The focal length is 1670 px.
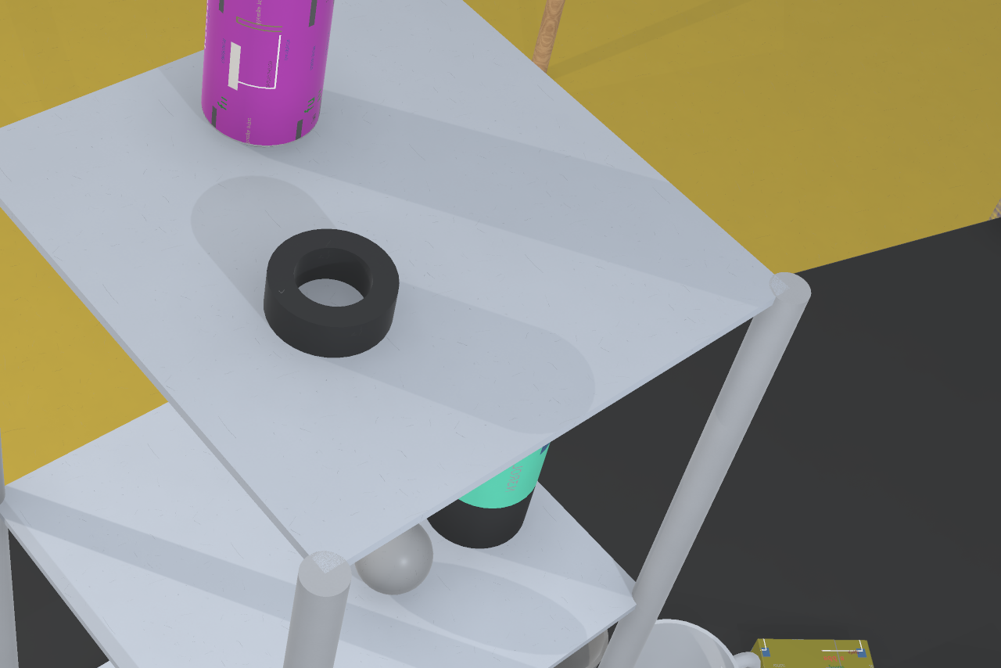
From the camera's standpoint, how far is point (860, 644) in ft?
4.018

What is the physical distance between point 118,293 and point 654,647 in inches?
23.13

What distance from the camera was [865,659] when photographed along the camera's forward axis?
3.993 ft

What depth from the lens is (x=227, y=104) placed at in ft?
2.365

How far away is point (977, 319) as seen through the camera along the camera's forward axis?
1.513m

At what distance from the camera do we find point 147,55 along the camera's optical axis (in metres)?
2.587

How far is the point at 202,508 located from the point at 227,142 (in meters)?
0.260

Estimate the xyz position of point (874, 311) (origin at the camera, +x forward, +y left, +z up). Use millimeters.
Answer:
(1495, -336, 20)

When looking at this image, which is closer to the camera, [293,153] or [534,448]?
[534,448]

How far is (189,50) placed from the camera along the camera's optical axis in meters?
2.611

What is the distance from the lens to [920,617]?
4.218ft

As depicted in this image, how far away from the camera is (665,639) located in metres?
1.138

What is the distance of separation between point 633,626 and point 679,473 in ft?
1.318

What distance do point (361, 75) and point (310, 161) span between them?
0.065m

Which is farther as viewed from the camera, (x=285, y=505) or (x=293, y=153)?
(x=293, y=153)

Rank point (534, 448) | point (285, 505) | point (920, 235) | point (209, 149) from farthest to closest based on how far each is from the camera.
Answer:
point (920, 235) > point (209, 149) > point (534, 448) > point (285, 505)

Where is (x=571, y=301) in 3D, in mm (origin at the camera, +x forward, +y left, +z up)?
(713, -30, 14)

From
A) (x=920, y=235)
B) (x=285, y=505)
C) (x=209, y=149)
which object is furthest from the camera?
(x=920, y=235)

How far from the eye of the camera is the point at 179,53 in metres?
2.602

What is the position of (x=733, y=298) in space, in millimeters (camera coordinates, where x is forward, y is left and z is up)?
(732, -102, 16)

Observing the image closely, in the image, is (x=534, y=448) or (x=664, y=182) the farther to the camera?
(x=664, y=182)

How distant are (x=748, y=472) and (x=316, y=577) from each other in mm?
794

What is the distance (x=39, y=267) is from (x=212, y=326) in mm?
1684
